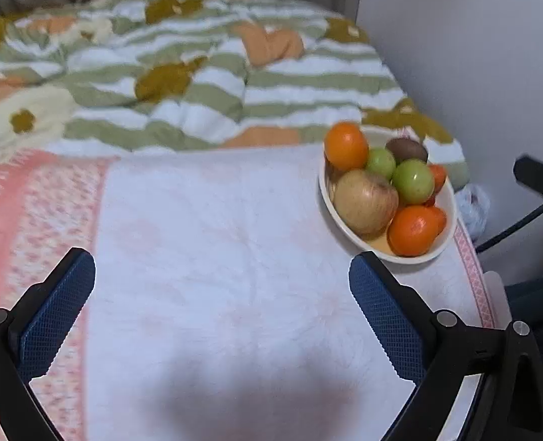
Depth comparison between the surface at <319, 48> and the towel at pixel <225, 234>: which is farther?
The surface at <319, 48> sits farther back.
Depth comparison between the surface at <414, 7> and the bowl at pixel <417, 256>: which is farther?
The surface at <414, 7> sits farther back.
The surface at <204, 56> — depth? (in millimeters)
The surface at <204, 56> sits about 743 mm away.
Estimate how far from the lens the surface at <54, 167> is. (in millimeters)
Estimated at 326 mm.
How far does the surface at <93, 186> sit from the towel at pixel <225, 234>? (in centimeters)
About 17.1 cm.
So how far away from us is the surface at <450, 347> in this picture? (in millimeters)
Roughly 66 mm.
